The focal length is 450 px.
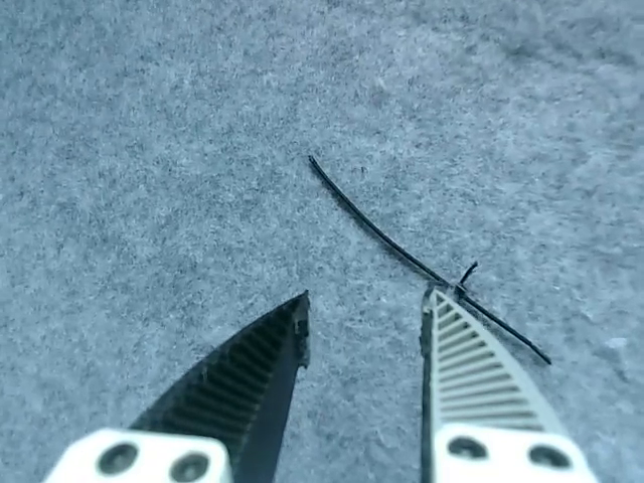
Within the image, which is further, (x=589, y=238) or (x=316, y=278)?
(x=316, y=278)

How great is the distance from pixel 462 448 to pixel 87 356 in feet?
0.59

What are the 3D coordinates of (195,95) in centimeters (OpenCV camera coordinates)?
(-5.6, -6.5, 20.4)

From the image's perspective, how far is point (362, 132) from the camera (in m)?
0.17

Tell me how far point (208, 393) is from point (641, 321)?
124 millimetres

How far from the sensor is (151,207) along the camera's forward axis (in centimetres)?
20.3

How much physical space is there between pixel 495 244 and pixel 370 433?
7.7cm

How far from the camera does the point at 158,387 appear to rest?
0.19m

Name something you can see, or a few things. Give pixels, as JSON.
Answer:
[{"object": "black cable tie", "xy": [403, 252]}]

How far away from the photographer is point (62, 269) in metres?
0.21

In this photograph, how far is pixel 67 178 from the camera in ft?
0.73

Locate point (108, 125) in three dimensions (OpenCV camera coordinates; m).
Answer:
(-0.102, -0.056, 0.219)

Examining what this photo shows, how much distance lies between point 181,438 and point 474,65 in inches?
5.93

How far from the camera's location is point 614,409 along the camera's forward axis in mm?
133

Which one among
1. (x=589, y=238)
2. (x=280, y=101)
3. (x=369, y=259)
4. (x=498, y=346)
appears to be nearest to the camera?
(x=498, y=346)

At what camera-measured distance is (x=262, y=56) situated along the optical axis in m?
0.20

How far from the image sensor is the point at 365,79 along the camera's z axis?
177mm

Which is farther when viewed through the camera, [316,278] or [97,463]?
[316,278]
